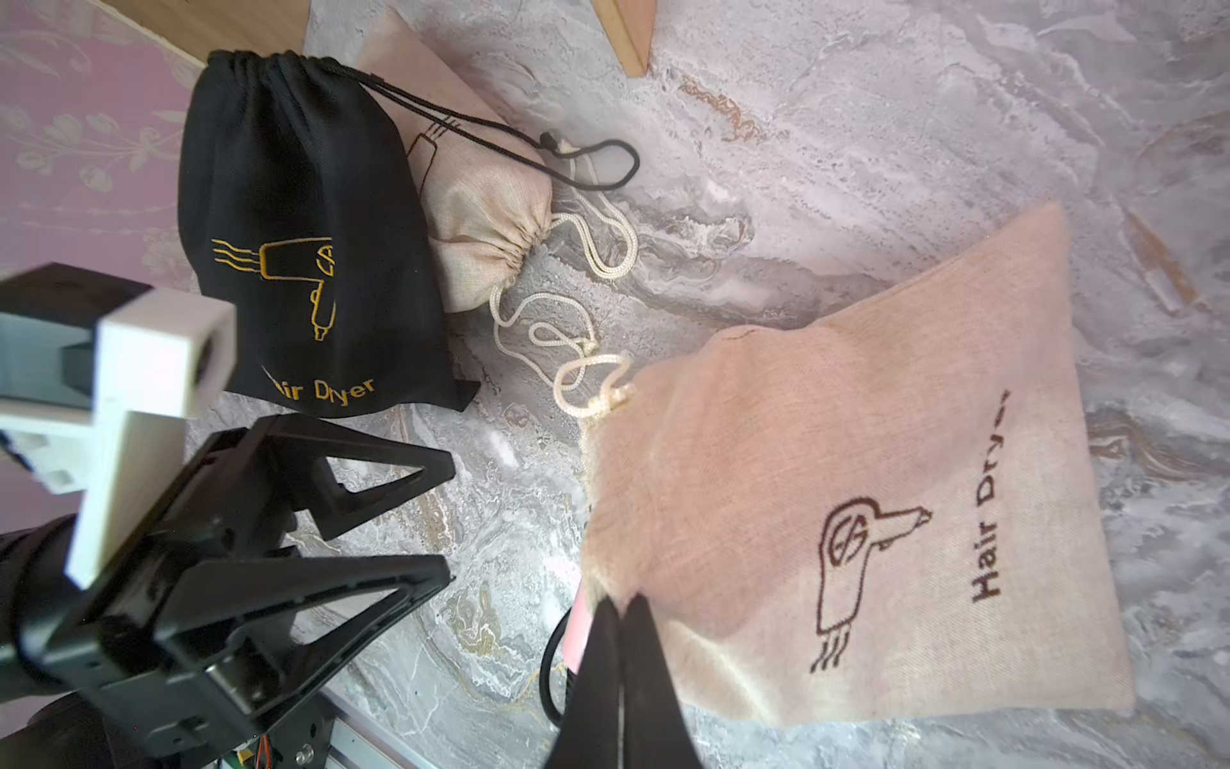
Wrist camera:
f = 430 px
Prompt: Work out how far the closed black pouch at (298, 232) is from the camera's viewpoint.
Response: Approximately 26.0 centimetres

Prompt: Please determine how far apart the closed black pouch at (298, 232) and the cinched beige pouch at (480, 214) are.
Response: Approximately 10.7 centimetres

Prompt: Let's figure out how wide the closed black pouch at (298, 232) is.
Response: Approximately 13.7 centimetres

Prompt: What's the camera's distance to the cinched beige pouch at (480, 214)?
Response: Approximately 27.8 centimetres

